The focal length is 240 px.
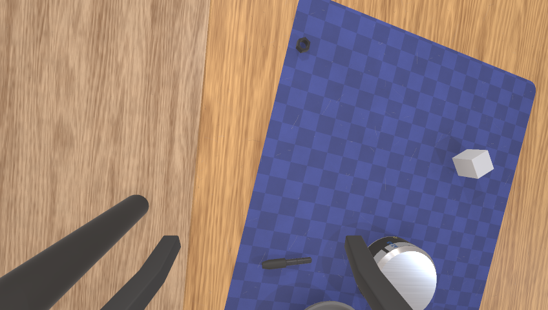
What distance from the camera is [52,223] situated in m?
0.871

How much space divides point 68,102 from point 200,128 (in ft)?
2.962

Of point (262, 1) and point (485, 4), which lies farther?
point (485, 4)

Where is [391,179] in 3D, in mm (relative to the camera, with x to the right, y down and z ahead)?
(140, 30, 292)

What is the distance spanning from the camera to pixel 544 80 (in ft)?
1.086

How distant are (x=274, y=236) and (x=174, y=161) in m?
0.779

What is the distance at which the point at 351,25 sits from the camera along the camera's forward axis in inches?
10.55

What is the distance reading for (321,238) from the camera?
0.913 feet

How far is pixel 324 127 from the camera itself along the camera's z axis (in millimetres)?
270

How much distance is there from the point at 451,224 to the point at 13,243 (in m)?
1.275

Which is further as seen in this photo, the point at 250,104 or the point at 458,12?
the point at 458,12

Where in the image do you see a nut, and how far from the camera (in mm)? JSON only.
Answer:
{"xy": [305, 42], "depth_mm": 255}

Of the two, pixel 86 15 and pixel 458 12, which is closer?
pixel 458 12

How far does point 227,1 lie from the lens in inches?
9.44

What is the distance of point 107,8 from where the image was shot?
860 millimetres

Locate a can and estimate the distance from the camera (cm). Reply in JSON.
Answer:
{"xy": [406, 269], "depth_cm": 26.3}

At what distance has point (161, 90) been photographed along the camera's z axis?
3.001 ft

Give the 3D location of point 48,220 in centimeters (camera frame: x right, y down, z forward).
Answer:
(-80.0, 23.3, 86.7)

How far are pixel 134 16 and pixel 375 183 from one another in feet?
3.312

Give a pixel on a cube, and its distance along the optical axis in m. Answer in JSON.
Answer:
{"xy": [473, 163], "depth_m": 0.284}

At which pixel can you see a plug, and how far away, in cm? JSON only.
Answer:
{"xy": [284, 263], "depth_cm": 26.1}
